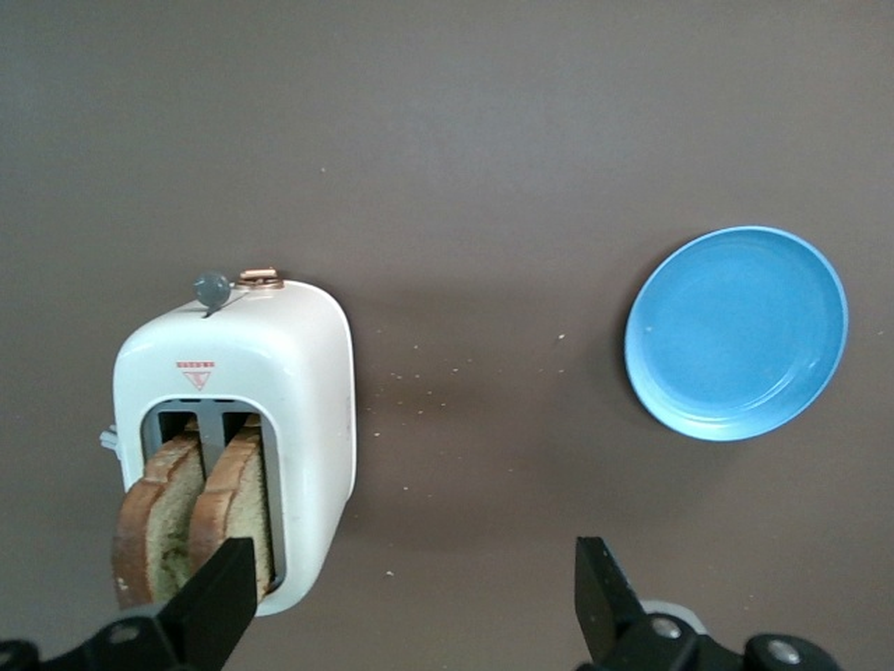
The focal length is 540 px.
- If the gripper is at the image centre, which way, right or left, must it move in the image to get away from the blue plate at (x=736, y=327)?
- left
- Suppose a fan blew on the blue plate at (x=736, y=327) from the side that faces the centre of the picture. Which way would it get pushed, right or left?
- right
